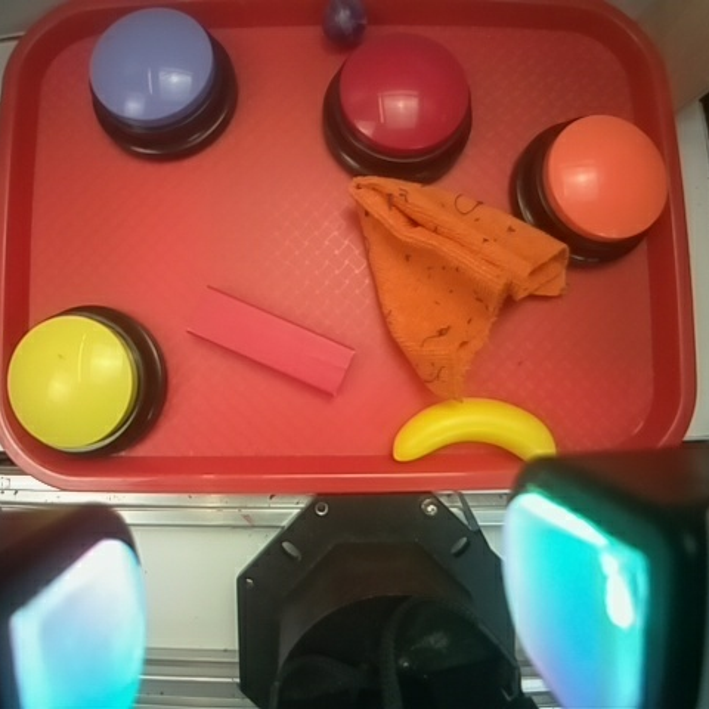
If a robot asked for the item further right, in the camera's view, chose wrongly, which did it take, the toy banana or the red block at 271,341?

the red block

If the yellow button at 73,380 were exchanged with the toy banana, would the yellow button at 73,380 have to travel rightward in the camera's view?

yes

To pass between the yellow button at 73,380 and the red button at 402,89 without going around either, which side of the yellow button at 73,380 should the fingers skim past, left or right?

right

